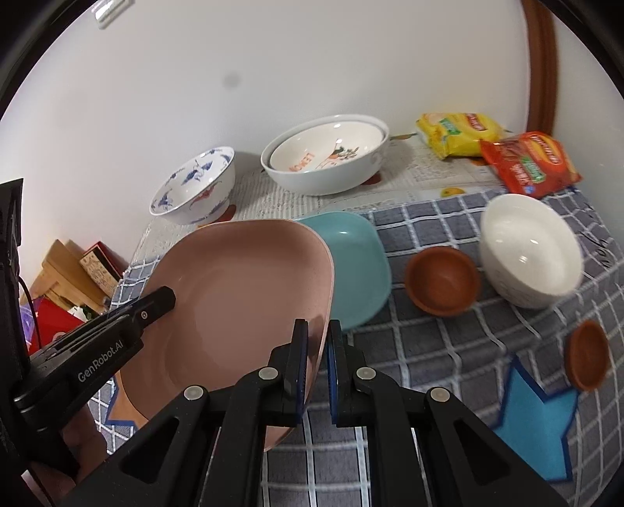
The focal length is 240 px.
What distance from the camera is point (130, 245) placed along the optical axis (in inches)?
22.46

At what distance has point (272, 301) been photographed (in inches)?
5.74

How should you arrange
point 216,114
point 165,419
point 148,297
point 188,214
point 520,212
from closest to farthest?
point 165,419 < point 148,297 < point 520,212 < point 188,214 < point 216,114

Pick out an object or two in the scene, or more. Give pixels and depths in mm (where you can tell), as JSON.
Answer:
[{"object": "plain white ceramic bowl", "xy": [530, 249]}, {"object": "red snack packet", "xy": [526, 164]}, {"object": "teal rounded-square plate", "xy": [351, 265], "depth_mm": 256}, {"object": "grey checked cloth", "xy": [428, 351], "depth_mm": 181}, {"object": "yellow snack packet", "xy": [456, 132], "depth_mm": 289}, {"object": "small brown round dish", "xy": [442, 280], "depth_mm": 207}]

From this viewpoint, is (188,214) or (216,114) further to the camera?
(216,114)

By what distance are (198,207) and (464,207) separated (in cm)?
36.9

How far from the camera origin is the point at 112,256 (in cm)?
58.5

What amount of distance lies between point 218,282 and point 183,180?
0.36 metres

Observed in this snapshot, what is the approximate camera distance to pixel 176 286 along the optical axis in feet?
0.54

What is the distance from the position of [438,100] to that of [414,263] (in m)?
0.38

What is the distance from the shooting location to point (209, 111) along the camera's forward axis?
0.35m

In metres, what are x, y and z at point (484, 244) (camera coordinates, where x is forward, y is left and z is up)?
(0.172, -0.146, 0.019)

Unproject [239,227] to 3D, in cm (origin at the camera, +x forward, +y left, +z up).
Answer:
(16.3, 5.5, 2.7)

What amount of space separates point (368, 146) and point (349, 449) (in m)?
0.40

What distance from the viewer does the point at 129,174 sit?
0.41 metres

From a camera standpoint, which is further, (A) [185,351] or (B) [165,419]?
(A) [185,351]

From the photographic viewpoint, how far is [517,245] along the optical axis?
0.19m

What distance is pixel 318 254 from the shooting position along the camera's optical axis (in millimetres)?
134
